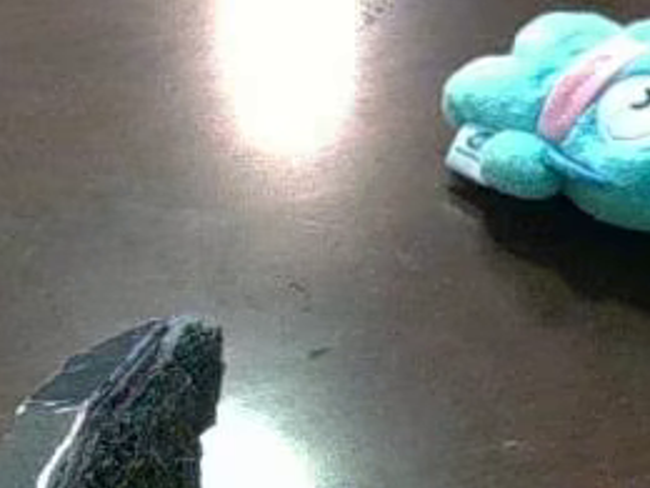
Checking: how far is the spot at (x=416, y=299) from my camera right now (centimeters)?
26.0 centimeters

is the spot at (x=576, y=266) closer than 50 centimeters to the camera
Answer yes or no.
yes

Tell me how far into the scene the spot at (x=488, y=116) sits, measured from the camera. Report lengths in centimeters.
29.4 centimeters

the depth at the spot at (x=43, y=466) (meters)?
0.081 meters

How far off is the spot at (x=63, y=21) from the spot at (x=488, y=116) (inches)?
6.5 inches

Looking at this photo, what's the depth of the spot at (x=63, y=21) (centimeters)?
36.6 centimeters

